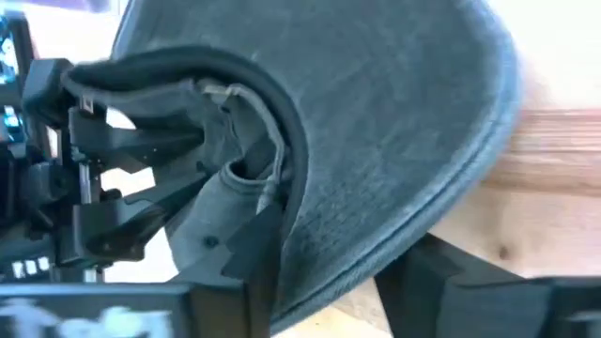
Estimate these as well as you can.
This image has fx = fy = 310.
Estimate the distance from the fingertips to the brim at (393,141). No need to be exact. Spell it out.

Four centimetres

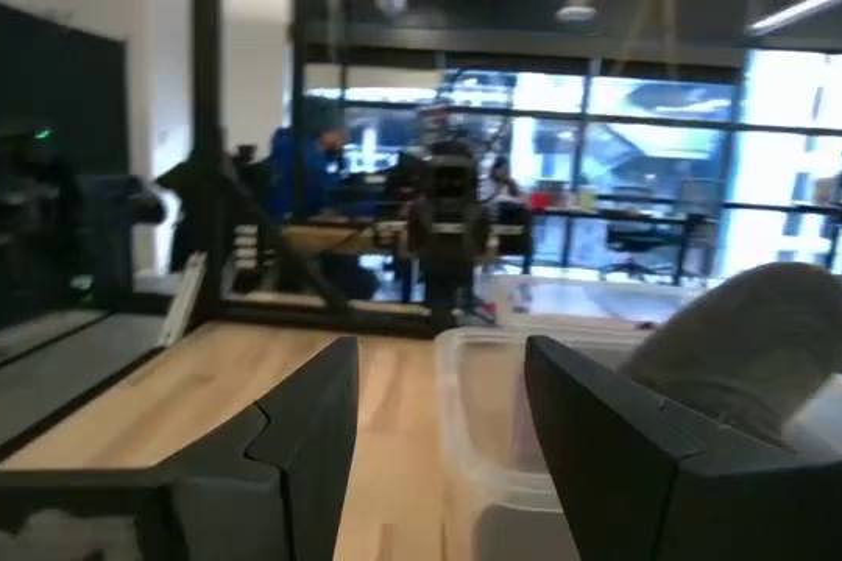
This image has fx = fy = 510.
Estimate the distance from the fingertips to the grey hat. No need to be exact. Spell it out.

Twenty-two centimetres

